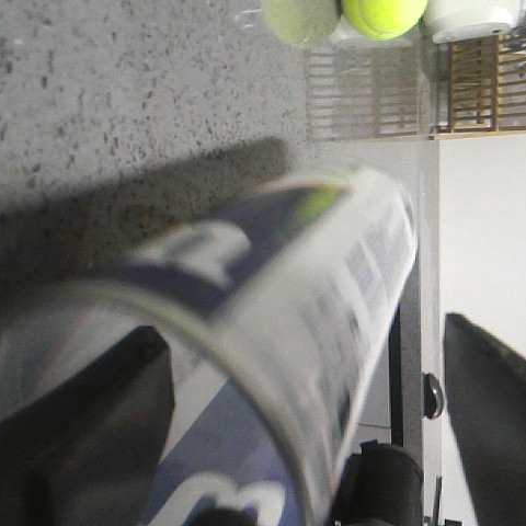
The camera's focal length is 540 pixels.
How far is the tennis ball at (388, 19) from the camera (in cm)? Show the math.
Actual span ≈ 4.8 cm
Opposite edges: (349, 19), (418, 19)
Span in pixels = 418 − 349 = 69 px
Depth = focal length × actual span / span in pixels = 540 × 4.8 / 69 = 37.6 cm
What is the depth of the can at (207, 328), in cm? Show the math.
Actual span ≈ 7.7 cm
Opposite edges: (67, 281), (368, 383)
Span in pixels = √((368 − 67)² + (383 − 281)²) = 318 px
Depth = focal length × actual span / span in pixels = 540 × 7.7 / 318 = 13.1 cm
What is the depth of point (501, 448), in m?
0.090
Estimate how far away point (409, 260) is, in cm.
24.6
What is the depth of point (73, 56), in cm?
13.0
